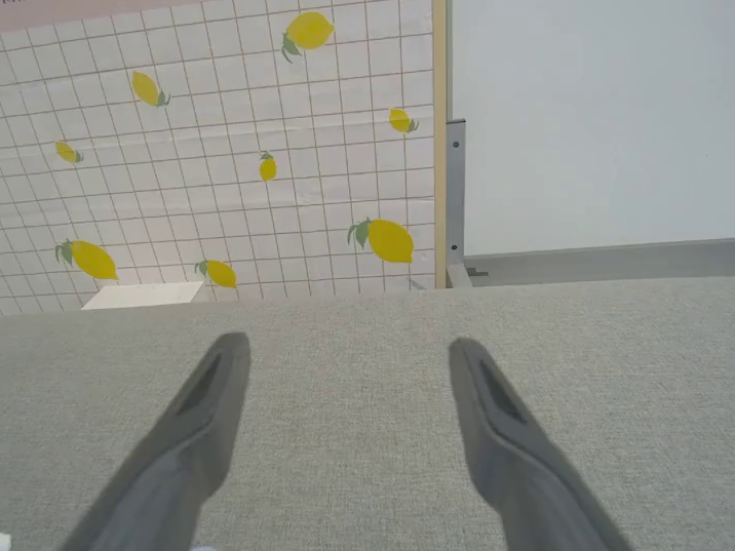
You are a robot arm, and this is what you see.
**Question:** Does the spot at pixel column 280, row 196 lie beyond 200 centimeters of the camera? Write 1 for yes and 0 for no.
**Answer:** 0

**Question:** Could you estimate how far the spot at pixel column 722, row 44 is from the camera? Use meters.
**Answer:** 0.875

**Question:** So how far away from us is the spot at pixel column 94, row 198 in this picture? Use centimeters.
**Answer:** 85.6

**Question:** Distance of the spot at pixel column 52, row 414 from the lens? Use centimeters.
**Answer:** 30.2

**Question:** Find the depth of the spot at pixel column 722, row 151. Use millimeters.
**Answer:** 953

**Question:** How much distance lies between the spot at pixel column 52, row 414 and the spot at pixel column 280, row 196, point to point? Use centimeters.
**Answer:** 58.9

